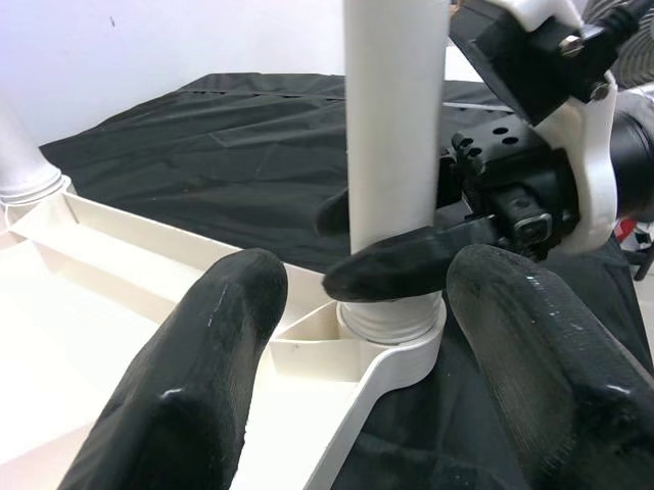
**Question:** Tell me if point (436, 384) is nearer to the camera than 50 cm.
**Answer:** Yes

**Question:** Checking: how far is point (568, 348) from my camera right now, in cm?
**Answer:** 6.0

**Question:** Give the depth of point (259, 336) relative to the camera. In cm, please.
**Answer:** 8.1

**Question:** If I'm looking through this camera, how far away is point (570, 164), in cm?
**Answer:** 15.4

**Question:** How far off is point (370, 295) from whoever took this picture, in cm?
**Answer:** 15.6

